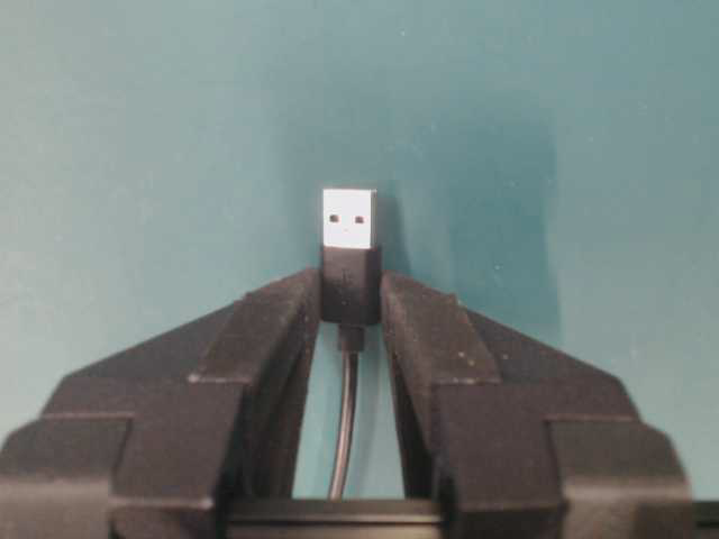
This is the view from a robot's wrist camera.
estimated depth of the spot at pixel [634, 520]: 7 cm.
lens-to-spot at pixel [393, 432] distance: 17 cm.
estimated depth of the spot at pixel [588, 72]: 15 cm.
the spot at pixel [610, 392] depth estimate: 8 cm.
